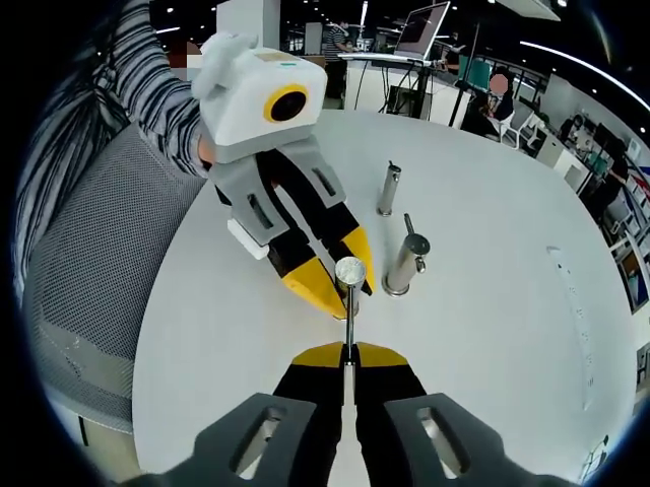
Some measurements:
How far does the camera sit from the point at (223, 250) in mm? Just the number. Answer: 210
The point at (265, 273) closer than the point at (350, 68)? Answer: Yes.
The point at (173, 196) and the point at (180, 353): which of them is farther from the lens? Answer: point at (173, 196)
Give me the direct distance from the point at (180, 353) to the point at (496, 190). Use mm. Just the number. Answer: 521
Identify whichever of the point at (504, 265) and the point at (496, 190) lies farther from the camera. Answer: point at (496, 190)
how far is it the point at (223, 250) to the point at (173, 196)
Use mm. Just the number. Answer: 144
